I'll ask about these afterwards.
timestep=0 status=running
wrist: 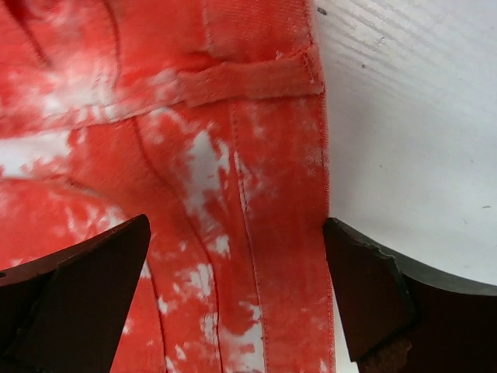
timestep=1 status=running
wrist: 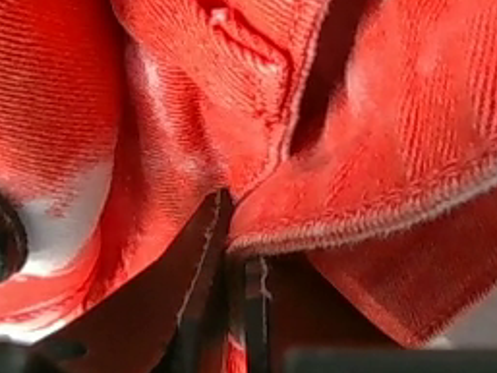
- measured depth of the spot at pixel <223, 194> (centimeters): 14.0
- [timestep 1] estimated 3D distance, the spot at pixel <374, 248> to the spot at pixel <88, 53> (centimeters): 5.2
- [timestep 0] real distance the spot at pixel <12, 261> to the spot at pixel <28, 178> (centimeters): 6.1
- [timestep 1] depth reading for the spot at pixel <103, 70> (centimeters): 12.1
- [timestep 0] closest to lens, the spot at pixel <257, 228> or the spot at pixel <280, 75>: spot at pixel <280, 75>
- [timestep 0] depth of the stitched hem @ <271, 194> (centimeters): 15.0
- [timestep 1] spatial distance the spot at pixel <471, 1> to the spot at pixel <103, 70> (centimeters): 6.3
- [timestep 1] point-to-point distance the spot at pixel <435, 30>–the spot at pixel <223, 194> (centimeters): 6.3
